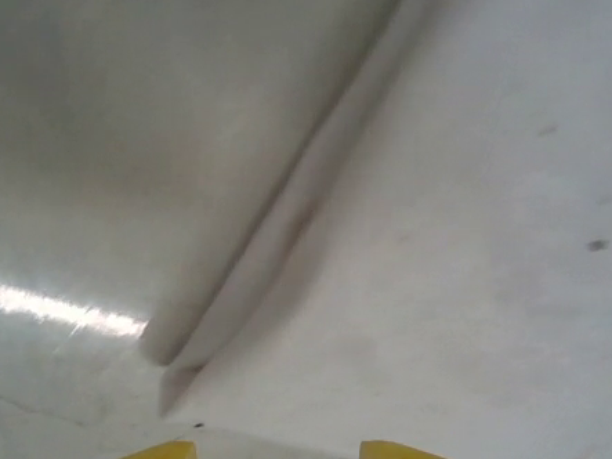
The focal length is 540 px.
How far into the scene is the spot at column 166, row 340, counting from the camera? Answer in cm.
13.8 cm.
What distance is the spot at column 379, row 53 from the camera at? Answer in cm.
Somewhere near 12.8 cm.
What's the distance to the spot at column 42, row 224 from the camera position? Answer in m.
0.111 m, roughly.
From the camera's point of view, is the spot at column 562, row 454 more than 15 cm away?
Yep.
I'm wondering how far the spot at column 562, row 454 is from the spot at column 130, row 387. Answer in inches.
I get 7.2 in.
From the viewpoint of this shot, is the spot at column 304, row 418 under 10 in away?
Yep.
